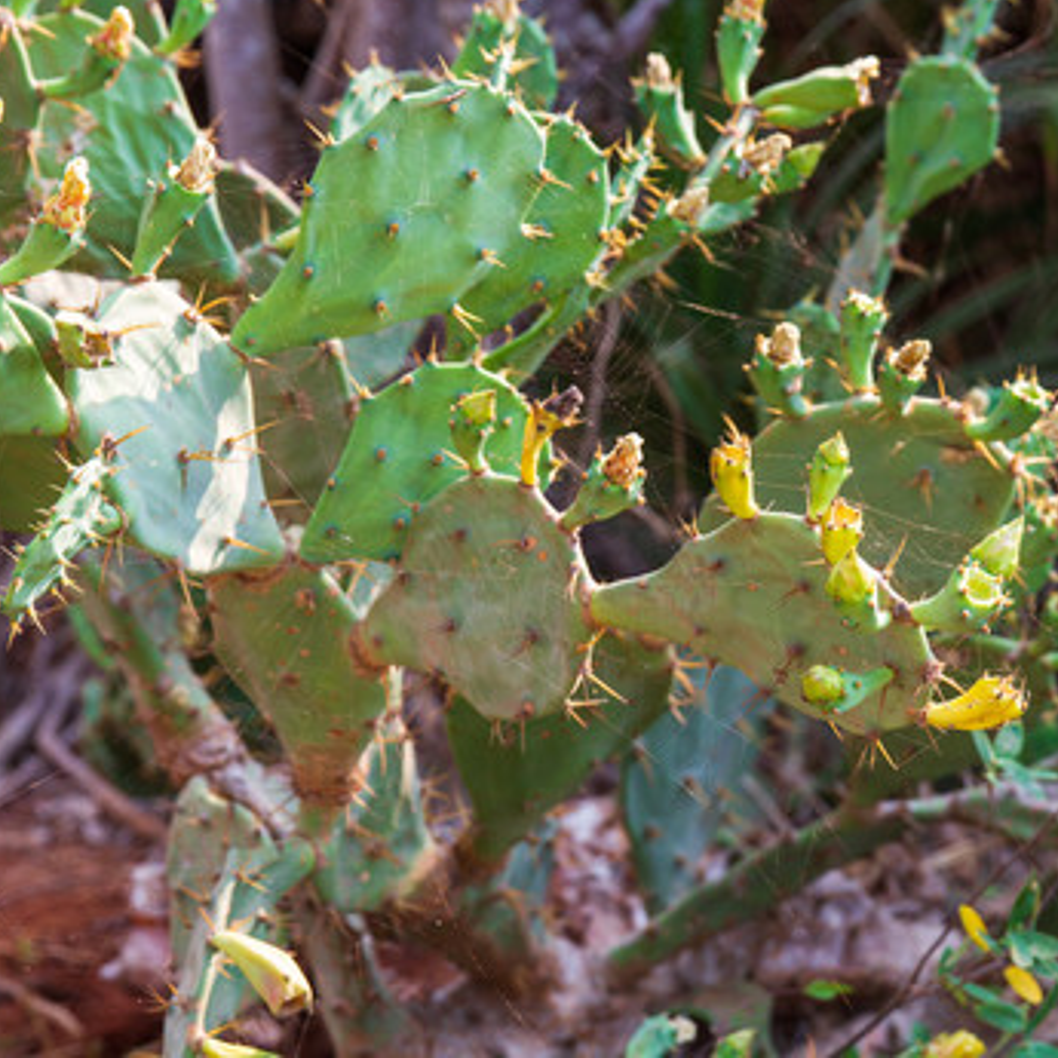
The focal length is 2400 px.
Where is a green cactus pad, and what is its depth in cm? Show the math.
Position in the image: (418, 219)
Edge pixels: (234, 335), (547, 139)
Size in pixels = √((547 − 234)² + (335 − 139)²) = 369 px
True size ≈ 20.0 cm
Distance from the camera = focal length × true size ÷ size in pixels = 2400 × 20.0 ÷ 369 = 130.1 cm
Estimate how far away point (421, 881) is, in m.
1.514
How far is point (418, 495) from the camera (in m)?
1.295
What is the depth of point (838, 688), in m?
1.190
